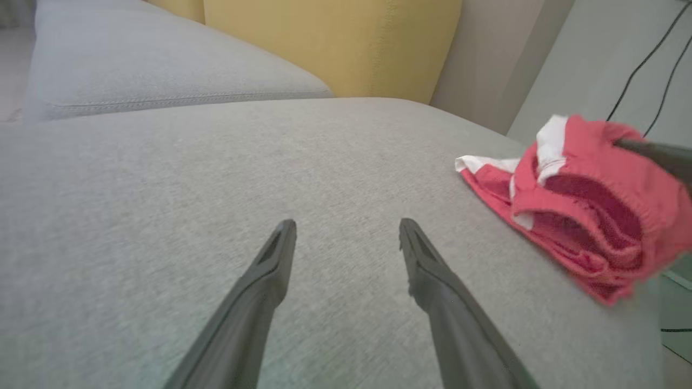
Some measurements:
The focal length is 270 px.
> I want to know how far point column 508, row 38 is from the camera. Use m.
Roughly 0.66m
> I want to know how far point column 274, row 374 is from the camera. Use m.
Roughly 0.10m
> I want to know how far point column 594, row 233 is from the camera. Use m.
Roughly 0.18m
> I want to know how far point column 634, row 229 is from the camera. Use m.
Roughly 0.17m
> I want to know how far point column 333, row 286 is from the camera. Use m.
Roughly 0.13m
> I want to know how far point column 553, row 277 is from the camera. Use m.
Roughly 0.19m
